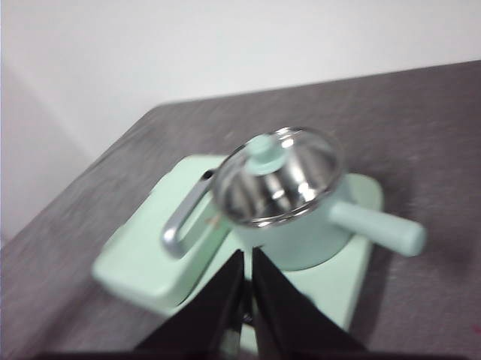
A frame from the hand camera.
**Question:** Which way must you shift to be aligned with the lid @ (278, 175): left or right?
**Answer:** That's right.

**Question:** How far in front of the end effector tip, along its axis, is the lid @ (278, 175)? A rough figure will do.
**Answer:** 26cm ahead.

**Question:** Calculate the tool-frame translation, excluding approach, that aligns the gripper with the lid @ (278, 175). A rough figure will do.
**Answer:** Shift 4cm to the right and 7cm down.

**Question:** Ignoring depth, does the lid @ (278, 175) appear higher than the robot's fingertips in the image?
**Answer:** Yes.

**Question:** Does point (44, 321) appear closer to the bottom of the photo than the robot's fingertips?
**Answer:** Yes.

